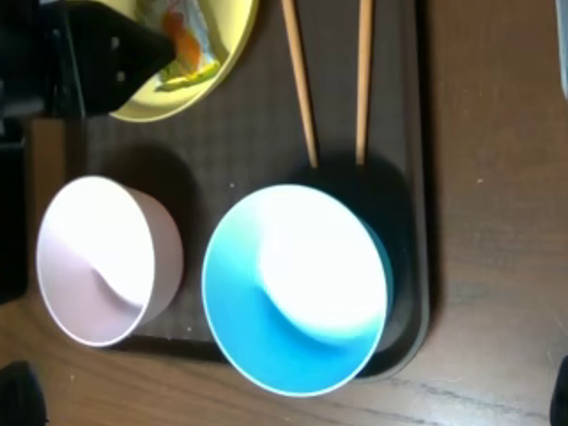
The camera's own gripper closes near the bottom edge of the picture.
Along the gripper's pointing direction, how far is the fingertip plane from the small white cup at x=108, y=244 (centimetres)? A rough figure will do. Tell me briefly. Something like 32 centimeters.
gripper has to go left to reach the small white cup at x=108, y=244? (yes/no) yes
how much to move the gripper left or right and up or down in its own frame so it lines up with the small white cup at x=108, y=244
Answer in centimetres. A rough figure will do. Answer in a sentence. You'd move 14 centimeters left and 15 centimeters down.
